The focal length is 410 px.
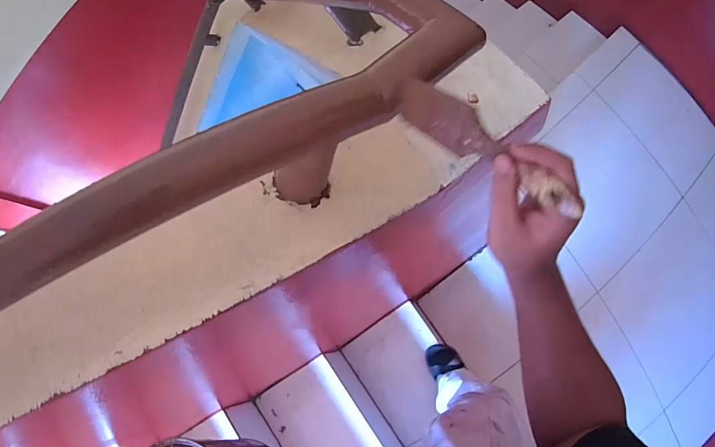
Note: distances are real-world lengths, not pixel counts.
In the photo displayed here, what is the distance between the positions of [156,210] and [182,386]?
3.517ft

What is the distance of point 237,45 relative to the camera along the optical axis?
1666 mm

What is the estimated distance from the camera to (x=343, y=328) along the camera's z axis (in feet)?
4.192

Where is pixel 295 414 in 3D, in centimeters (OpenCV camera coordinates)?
(-18.1, 60.6, 120.1)

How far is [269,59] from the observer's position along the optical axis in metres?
1.737

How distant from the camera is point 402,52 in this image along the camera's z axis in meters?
0.381

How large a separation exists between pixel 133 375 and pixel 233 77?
1407 mm

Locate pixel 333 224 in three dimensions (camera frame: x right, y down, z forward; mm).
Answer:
(-26, 1, 442)

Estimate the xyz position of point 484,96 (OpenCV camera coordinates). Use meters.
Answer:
(0.169, -0.163, 0.500)

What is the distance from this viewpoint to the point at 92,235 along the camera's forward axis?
0.879ft

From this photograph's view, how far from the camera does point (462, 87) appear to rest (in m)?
0.511

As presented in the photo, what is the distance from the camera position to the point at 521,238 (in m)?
0.297

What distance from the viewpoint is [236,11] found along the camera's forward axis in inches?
60.43

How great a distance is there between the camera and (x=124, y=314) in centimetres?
34.5
